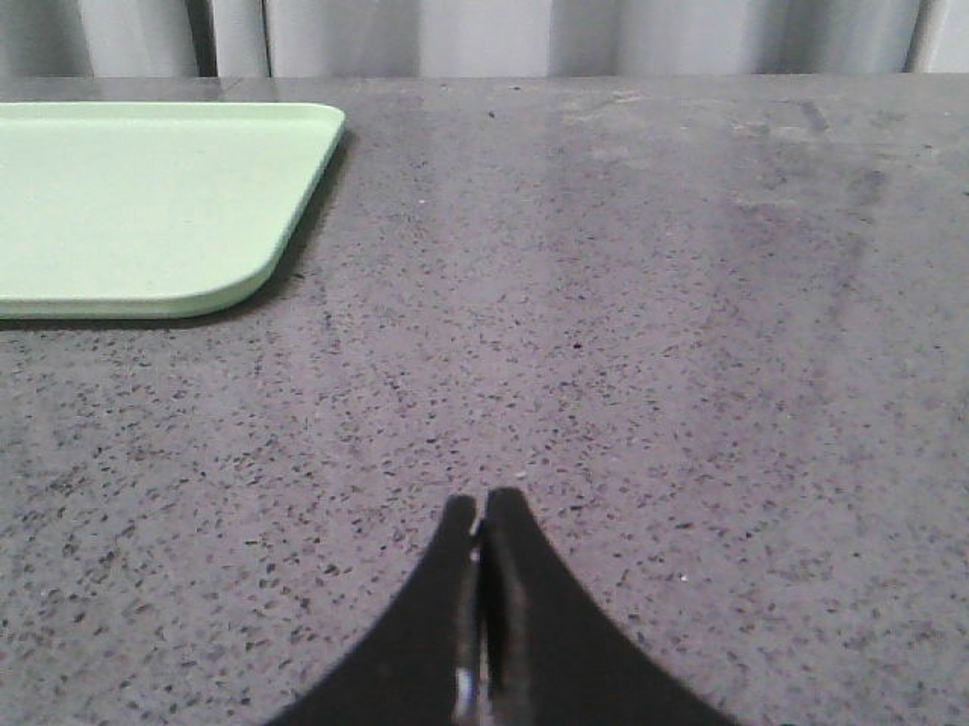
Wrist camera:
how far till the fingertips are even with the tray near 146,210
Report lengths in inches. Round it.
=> 11 inches
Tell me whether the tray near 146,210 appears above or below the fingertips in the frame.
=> Above
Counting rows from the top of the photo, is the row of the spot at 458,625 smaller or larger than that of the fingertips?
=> Larger
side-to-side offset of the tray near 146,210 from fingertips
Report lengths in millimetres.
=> Left: 169 millimetres
